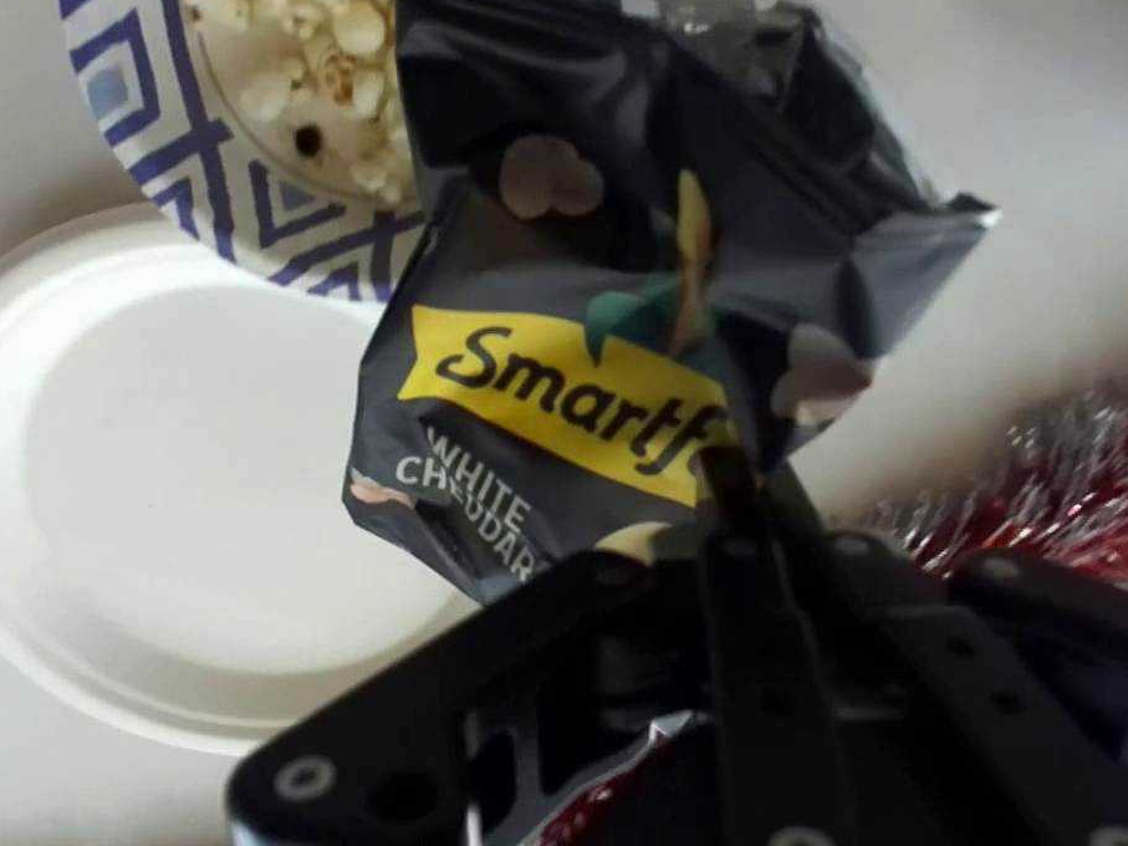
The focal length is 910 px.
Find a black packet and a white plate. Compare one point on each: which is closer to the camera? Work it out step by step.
Black packet: pixel (644, 312), depth ~ 14.8 cm
White plate: pixel (163, 570), depth ~ 35.4 cm
Comparison: 14.8 < 35.4
Answer: black packet
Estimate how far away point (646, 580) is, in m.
0.122
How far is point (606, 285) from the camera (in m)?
0.148
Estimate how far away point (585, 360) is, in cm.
15.4
